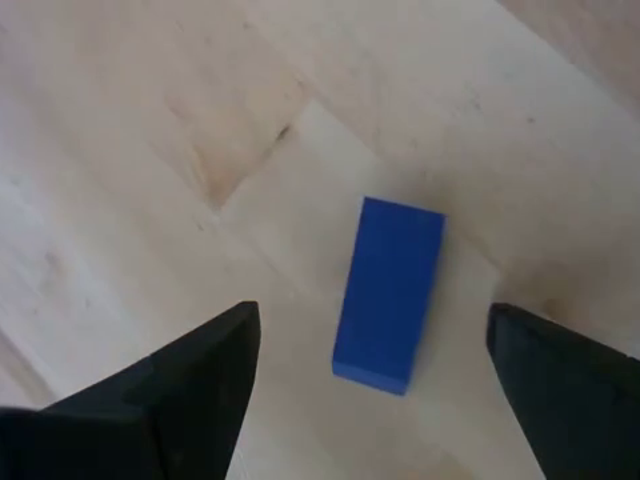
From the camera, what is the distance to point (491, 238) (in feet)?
0.32

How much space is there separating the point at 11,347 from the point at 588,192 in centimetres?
16.8

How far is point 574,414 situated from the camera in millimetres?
72

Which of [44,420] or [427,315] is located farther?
[427,315]

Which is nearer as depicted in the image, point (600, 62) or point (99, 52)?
point (600, 62)

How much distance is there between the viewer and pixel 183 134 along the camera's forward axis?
0.375 ft

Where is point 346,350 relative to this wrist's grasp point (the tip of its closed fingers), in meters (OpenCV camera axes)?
(-0.009, 0.005, -0.011)

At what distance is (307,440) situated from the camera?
0.12 meters

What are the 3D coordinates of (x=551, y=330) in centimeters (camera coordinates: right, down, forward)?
(4.6, 1.8, 8.4)

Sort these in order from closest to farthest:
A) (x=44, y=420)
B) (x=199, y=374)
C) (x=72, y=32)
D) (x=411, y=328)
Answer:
(x=44, y=420) < (x=199, y=374) < (x=411, y=328) < (x=72, y=32)

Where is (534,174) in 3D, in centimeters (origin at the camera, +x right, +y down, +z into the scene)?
(4.7, -1.5, 9.3)

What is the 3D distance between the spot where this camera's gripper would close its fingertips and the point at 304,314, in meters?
0.02

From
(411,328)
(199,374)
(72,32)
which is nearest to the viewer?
(199,374)

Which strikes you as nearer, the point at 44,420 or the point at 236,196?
the point at 44,420

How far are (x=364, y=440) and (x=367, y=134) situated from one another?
3.05 inches

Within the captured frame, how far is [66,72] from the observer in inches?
4.80

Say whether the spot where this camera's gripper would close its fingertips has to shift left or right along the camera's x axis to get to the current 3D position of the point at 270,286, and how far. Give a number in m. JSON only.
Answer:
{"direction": "left", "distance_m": 0.027}

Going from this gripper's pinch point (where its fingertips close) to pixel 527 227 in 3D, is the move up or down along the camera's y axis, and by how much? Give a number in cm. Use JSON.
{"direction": "up", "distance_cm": 2.3}

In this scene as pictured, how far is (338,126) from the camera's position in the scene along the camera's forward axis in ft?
0.34

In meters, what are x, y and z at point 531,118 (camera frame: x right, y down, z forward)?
(0.046, -0.027, 0.092)

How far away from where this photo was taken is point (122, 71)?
117mm

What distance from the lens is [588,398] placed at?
0.226ft

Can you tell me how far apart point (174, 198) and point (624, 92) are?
0.356ft

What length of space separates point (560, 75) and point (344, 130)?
0.05 meters

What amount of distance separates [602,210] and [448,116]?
3.9cm

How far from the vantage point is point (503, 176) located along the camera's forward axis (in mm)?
95

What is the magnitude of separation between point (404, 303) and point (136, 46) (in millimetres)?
96
